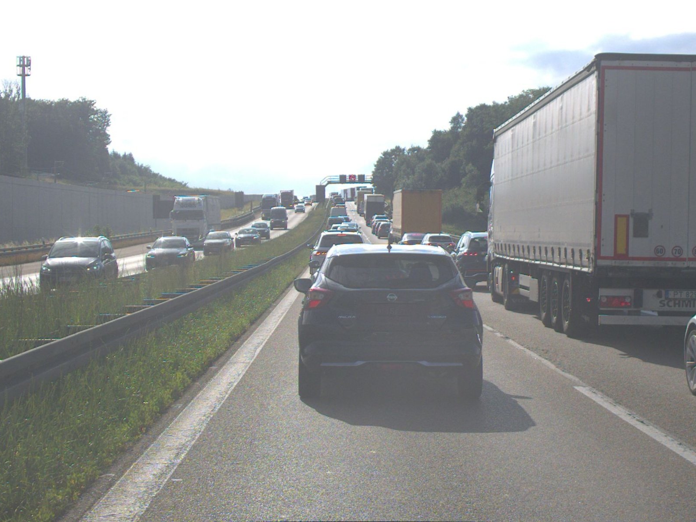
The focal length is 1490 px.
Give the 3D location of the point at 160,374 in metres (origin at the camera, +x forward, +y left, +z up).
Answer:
(13.74, 1.72, -1.04)

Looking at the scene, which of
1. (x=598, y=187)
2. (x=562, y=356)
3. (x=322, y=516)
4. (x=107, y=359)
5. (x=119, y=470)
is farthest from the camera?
(x=598, y=187)

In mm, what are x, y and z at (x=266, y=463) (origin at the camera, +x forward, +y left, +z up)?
(10136, 555, -1369)

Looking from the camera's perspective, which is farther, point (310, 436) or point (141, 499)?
point (310, 436)

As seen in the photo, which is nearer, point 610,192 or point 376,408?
point 376,408

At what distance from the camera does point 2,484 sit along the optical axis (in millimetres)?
7733

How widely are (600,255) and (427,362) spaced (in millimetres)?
7556

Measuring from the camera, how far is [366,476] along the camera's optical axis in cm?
957

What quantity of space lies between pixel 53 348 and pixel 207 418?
1765mm

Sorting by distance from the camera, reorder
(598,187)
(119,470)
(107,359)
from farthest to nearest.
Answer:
(598,187) > (107,359) > (119,470)

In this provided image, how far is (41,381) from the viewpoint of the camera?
9.24m

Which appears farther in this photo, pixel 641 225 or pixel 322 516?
pixel 641 225

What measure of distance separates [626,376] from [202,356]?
15.7ft

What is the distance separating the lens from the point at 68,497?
8.32 metres

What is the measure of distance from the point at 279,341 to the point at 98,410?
34.8 ft

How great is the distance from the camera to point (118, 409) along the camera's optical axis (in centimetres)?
1135

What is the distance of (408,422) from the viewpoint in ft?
40.8

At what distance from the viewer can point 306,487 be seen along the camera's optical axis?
358 inches

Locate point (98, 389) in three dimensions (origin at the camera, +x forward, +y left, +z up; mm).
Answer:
(10920, 1830, -935)

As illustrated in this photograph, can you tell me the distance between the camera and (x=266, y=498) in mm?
8761

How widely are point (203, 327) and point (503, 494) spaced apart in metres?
10.1

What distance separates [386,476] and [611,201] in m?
11.3

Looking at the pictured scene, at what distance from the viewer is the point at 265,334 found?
2307 centimetres
